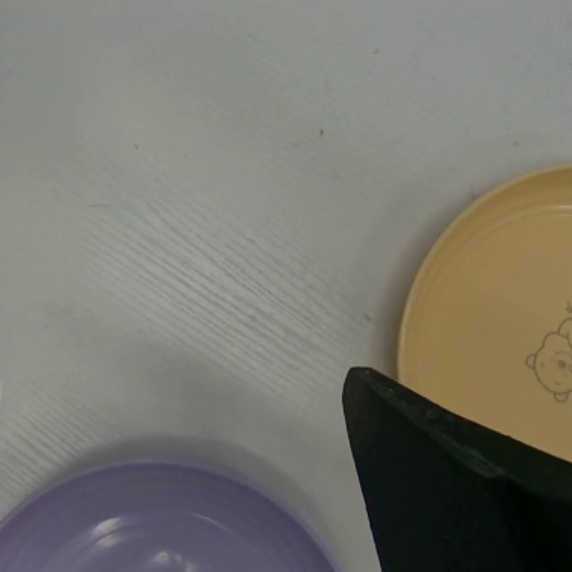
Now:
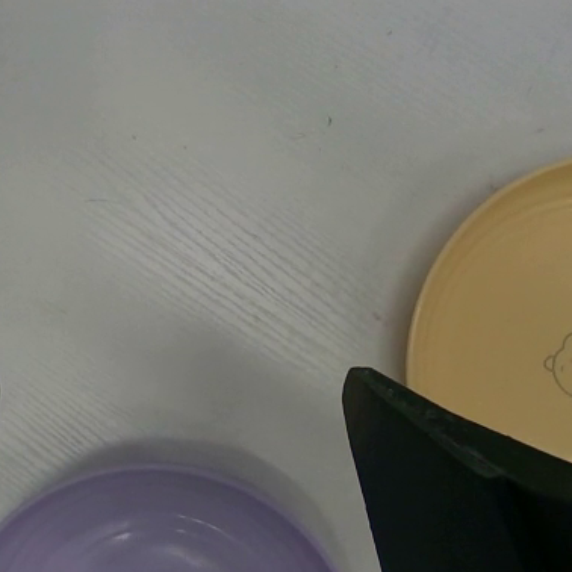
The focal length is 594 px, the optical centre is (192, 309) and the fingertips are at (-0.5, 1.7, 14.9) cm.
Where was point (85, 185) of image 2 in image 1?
[88, 191]
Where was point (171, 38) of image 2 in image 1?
[171, 55]
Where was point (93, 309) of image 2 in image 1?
[93, 310]
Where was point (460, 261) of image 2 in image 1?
[445, 264]
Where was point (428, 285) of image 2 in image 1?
[416, 288]
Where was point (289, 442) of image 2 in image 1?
[285, 439]
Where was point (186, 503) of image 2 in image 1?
[184, 497]
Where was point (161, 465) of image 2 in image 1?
[161, 459]
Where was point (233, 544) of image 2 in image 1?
[231, 537]
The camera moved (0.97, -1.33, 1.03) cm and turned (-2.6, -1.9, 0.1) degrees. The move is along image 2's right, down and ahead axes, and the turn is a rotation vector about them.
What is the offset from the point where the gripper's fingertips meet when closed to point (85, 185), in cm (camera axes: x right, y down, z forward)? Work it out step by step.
In image 1: (88, 191)
Lens distortion: small
With the camera's turn undone = (88, 191) rotated by (2.6, 1.9, -0.1) degrees = (107, 164)
Parallax in x = 107 - 85 = 22 px
Pixels from centre = 107 - 192 = -85 px
Depth = (focal length * move right - pixels from centre * move ahead) / parallax = (594 * 0.97 - (-85) * 1.03) / 22 = (576.18 - (-87.55)) / 22 = 663.73 / 22 = 30.2 cm
Right of the camera = (x - centre x) * depth / focal length = (85 - 192) * 30.2 / 594 = -5.4 cm
Down from the camera = (y - centre y) * depth / focal length = (185 - 309) * 30.2 / 594 = -6.3 cm
From the fingertips = (right, down, depth) - fingertips = (-5.4, -6.3, 30.2) - (-0.5, 1.7, 14.9) = (-4.9, -8.0, 15.3) cm
Would closing now pinch that exact spot? no
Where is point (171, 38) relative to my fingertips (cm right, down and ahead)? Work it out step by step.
In image 1: (171, 55)
Lens distortion: small
With the camera's turn undone = (171, 55) rotated by (2.6, 1.9, -0.1) degrees = (190, 23)
Parallax in x = 190 - 171 = 19 px
Pixels from centre = 190 - 192 = -2 px
Depth = (focal length * move right - pixels from centre * move ahead) / parallax = (594 * 0.97 - (-2) * 1.03) / 19 = (576.18 - (-2.06)) / 19 = 578.24 / 19 = 30.4 cm
Right of the camera = (x - centre x) * depth / focal length = (171 - 192) * 30.4 / 594 = -1.1 cm
Down from the camera = (y - centre y) * depth / focal length = (38 - 309) * 30.4 / 594 = -13.9 cm
From the fingertips = (right, down, depth) - fingertips = (-1.1, -13.9, 30.4) - (-0.5, 1.7, 14.9) = (-0.6, -15.6, 15.5) cm
Would closing now pinch that exact spot? no
